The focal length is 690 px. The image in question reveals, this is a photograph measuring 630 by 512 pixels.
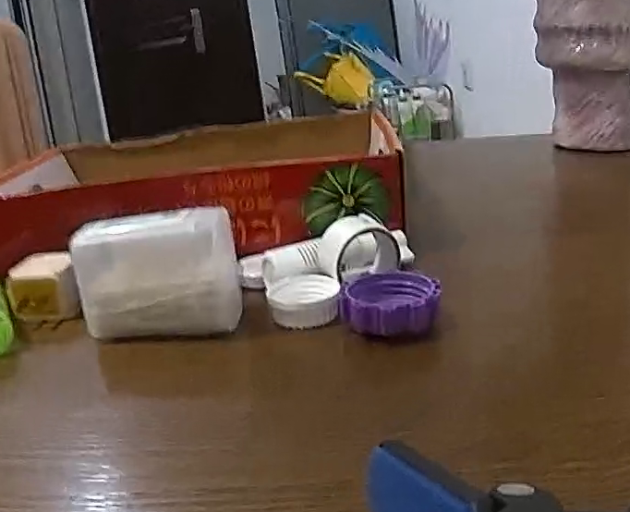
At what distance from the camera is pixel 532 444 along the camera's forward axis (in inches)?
9.94

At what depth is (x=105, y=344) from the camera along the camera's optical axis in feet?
1.22

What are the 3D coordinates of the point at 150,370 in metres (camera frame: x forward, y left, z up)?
(0.337, 0.082, -0.058)

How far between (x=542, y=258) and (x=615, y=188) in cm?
20.7

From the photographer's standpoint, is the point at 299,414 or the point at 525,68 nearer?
the point at 299,414

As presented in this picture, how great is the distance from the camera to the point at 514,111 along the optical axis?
5.622 feet

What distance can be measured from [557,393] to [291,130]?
436 mm

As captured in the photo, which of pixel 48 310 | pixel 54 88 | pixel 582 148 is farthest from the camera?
pixel 54 88

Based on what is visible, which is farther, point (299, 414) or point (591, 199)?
point (591, 199)

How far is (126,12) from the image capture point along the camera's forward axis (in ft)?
15.58

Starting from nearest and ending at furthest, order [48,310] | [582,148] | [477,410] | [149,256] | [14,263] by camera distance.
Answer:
1. [477,410]
2. [149,256]
3. [48,310]
4. [14,263]
5. [582,148]

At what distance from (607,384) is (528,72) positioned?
1.43m

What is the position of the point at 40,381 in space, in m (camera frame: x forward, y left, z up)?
(0.331, 0.141, -0.065)

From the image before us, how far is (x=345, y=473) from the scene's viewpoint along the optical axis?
24.7 centimetres

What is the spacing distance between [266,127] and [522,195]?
0.827 ft

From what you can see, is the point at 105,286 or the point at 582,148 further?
the point at 582,148

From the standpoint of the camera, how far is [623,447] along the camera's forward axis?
9.57 inches

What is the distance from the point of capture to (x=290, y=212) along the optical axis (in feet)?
1.50

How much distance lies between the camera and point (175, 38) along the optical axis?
484.5cm

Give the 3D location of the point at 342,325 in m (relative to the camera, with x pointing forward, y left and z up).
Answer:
(0.371, -0.015, -0.037)

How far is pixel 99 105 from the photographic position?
4.92 metres

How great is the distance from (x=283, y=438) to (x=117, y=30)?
5.05m

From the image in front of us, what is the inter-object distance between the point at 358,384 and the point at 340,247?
0.321 ft
